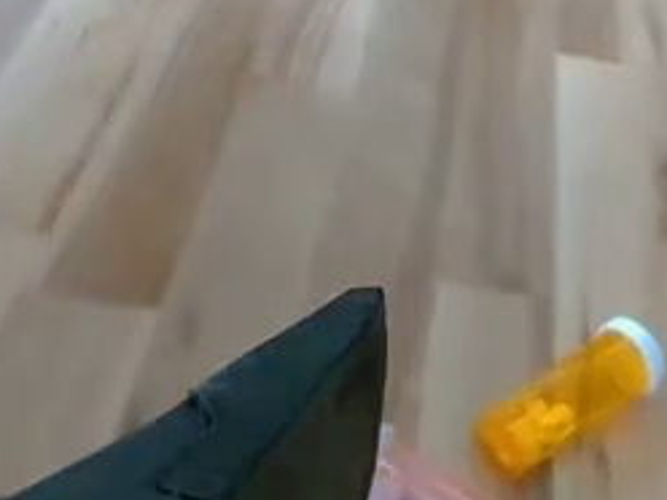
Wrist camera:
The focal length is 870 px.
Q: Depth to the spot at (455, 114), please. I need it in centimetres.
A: Around 37.1 cm
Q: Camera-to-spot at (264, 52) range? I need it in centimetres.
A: Around 38.6 cm
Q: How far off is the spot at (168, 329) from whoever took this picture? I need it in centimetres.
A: Around 30.1 cm
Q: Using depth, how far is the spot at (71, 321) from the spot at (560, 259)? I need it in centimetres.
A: Around 17.1 cm
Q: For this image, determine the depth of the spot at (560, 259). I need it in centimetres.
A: Around 32.7 cm
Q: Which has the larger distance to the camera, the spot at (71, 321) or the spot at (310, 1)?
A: The spot at (310, 1)
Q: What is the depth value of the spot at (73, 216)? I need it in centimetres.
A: Around 32.6 cm
